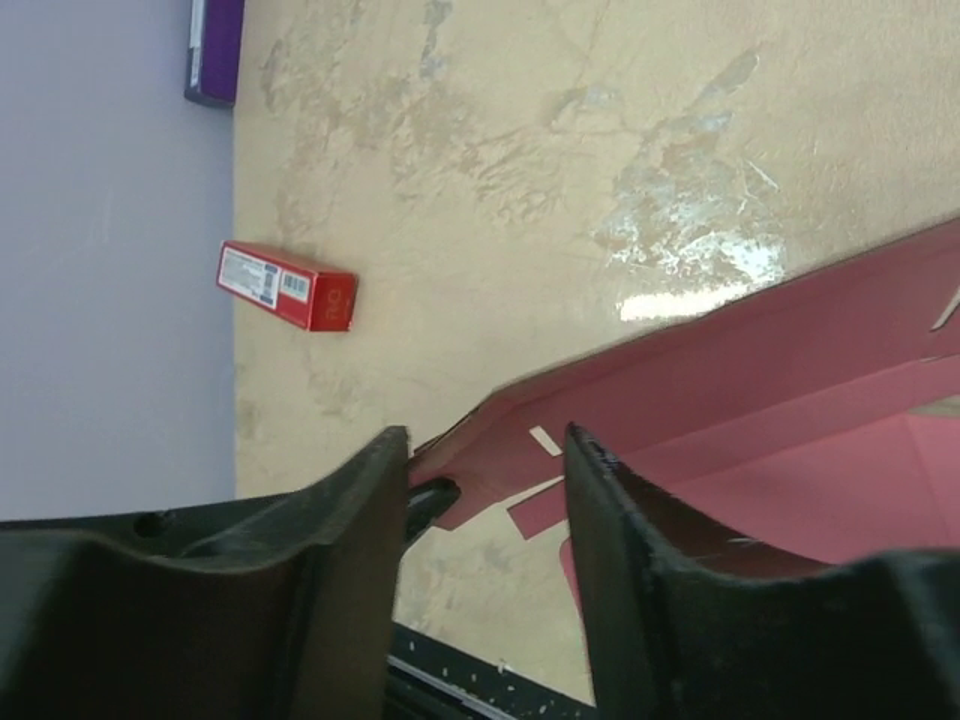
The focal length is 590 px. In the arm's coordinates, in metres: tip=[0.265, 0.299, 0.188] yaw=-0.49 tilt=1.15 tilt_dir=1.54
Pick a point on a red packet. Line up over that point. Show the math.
Red packet: at (287, 287)
Where the gripper would land: (755, 429)
Offset right in the picture ≈ -0.356 m
Offset up in the picture ≈ 0.115 m
Picture right, in the arm's axes = (cos(yaw), sin(yaw)) = (cos(-0.49), sin(-0.49)) = (0.882, -0.471)
Picture up, in the arm's axes = (-sin(yaw), cos(yaw)) = (0.471, 0.882)
Move = offset right * picture right + offset up * picture up = -0.356 * (0.882, -0.471) + 0.115 * (0.471, 0.882) = (-0.260, 0.269) m
New position = tip + move = (0.265, 0.299) + (-0.260, 0.269) = (0.005, 0.568) m
Distance to move = sqrt((-0.260)^2 + 0.269^2) = 0.374 m
Lined up before the move (within 0.02 m)? 0.374 >= 0.02, so no
